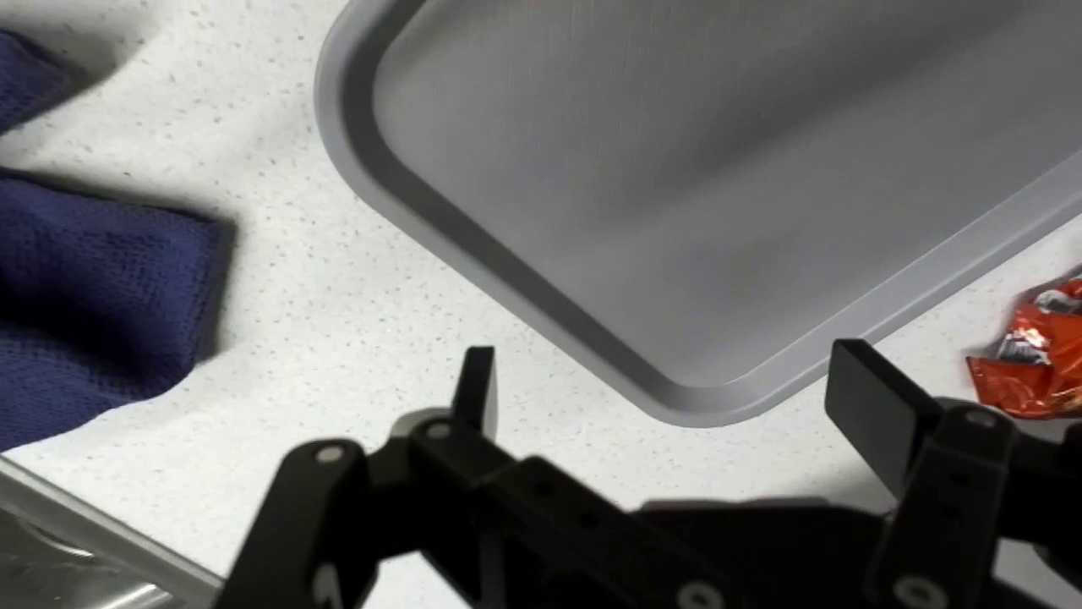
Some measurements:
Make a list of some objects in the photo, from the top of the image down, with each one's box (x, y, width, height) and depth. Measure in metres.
- gray plastic tray: [316, 0, 766, 426], 0.299 m
- dark blue cloth: [0, 30, 69, 104], 0.220 m
- dark blue cloth: [0, 36, 221, 416], 0.302 m
- red snack wrapper: [967, 277, 115, 142], 0.349 m

